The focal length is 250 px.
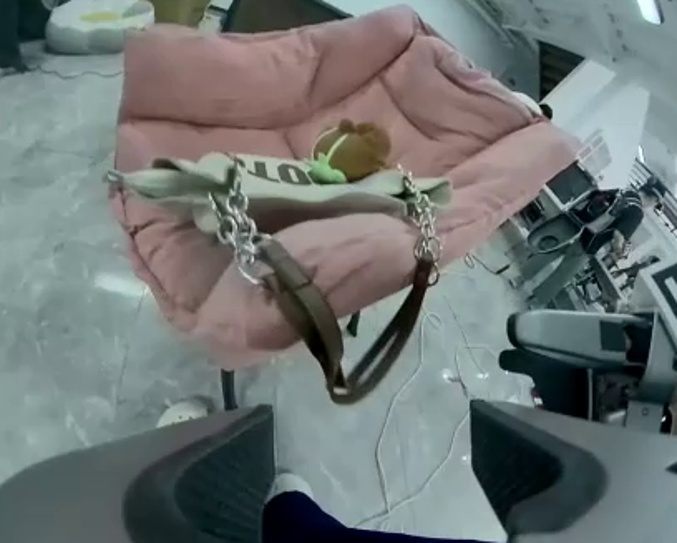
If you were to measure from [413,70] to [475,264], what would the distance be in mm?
1584

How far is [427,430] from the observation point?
2.492 ft

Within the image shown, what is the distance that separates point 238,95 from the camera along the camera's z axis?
438mm

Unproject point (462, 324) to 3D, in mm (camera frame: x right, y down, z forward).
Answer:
(665, 286, 1229)

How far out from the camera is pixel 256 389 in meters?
0.63

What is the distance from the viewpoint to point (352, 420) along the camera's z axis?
687 millimetres

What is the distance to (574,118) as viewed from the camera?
6.278ft

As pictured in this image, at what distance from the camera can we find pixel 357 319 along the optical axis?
2.810 feet

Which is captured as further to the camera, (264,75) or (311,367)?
(311,367)

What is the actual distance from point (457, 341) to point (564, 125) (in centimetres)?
309.5

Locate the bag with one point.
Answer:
[267,180]

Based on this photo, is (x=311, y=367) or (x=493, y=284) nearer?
(x=311, y=367)

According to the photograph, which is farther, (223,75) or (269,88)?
(269,88)

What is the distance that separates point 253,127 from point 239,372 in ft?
1.98

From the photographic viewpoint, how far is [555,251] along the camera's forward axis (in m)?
1.67

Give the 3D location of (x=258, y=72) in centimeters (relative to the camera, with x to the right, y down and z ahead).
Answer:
(-17.4, -40.5, 43.7)

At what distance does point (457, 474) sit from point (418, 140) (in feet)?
3.56

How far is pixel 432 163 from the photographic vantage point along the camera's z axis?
506 mm
